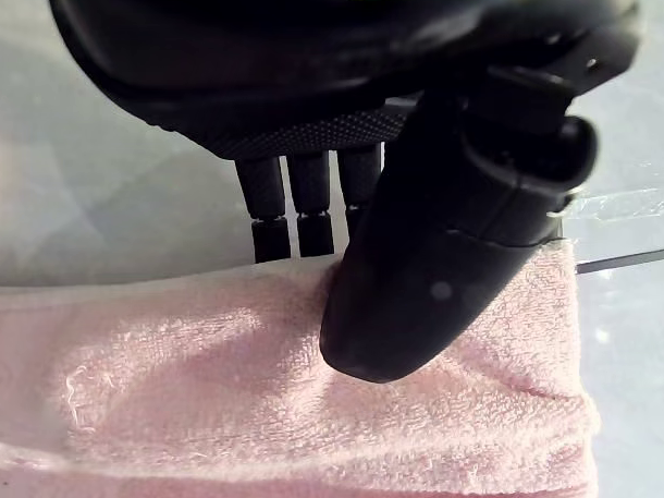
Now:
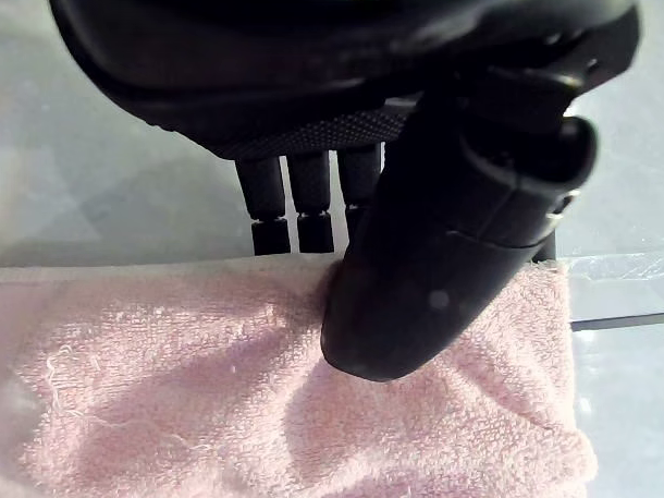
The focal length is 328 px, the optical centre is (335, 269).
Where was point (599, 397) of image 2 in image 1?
[608, 333]
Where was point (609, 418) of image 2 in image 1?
[618, 353]
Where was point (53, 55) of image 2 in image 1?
[43, 50]
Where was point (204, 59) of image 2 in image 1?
on the gripper
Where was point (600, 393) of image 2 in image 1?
[609, 330]
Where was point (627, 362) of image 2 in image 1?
[637, 298]
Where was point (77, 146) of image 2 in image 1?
[83, 141]
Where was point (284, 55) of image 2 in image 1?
on the gripper
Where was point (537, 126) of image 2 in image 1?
on the gripper
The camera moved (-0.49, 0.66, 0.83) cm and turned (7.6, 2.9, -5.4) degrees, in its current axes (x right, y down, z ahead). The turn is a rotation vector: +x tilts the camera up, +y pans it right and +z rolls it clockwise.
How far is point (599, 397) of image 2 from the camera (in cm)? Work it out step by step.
Same point in image 1: (608, 333)
Lens distortion: small
Without the rotation = (608, 333) rotated by (-7.6, -2.9, 5.4) degrees = (582, 401)
Shift in x = 582 − 599 = -17 px
Pixels from centre = 582 − 335 = 247 px
Depth = (focal length × move right − pixels from centre × move ahead) / shift = (328 × (-0.49) − 247 × 0.83) / (-17) = (-160.72 − 205.01) / (-17) = -365.73 / (-17) = 21.5 cm
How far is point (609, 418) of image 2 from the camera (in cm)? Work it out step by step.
Same point in image 1: (618, 353)
Lens distortion: small
Without the rotation = (618, 353) rotated by (-7.6, -2.9, 5.4) degrees = (592, 423)
Shift in x = 592 − 609 = -17 px
Pixels from centre = 592 − 335 = 257 px
Depth = (focal length × move right − pixels from centre × move ahead) / shift = (328 × (-0.49) − 257 × 0.83) / (-17) = (-160.72 − 213.31) / (-17) = -374.03 / (-17) = 22.0 cm
